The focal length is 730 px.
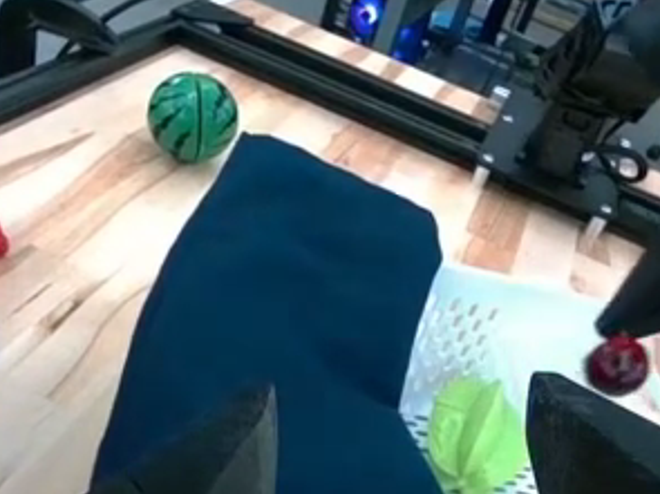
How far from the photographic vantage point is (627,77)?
55.9 centimetres

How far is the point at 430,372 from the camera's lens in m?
0.374

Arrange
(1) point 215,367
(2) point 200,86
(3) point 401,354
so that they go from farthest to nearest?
(2) point 200,86
(3) point 401,354
(1) point 215,367

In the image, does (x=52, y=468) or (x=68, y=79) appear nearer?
(x=52, y=468)

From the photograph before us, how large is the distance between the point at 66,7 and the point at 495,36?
2.792m

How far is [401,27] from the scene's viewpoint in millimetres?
2460

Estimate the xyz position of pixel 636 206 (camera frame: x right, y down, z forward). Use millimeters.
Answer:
(275, -36, 651)

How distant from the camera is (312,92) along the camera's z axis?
678mm

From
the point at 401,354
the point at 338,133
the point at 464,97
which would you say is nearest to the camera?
the point at 401,354

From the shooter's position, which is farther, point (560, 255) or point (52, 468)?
point (560, 255)

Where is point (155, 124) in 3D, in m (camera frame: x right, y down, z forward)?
(-0.123, -0.086, 0.516)

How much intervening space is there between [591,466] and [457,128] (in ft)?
2.061

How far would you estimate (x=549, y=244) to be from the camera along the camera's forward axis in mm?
589

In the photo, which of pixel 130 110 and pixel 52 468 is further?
pixel 130 110

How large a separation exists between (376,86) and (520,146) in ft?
0.493

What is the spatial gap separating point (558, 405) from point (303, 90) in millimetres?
611

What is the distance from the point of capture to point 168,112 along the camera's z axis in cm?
50.8

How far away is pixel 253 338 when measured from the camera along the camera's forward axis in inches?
11.10

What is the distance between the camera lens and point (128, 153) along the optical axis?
0.523 metres

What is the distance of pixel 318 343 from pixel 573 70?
0.400m

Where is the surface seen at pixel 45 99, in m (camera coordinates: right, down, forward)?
(-0.209, -0.109, 0.538)

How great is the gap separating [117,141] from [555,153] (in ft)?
1.193

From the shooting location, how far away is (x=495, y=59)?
305.5 centimetres
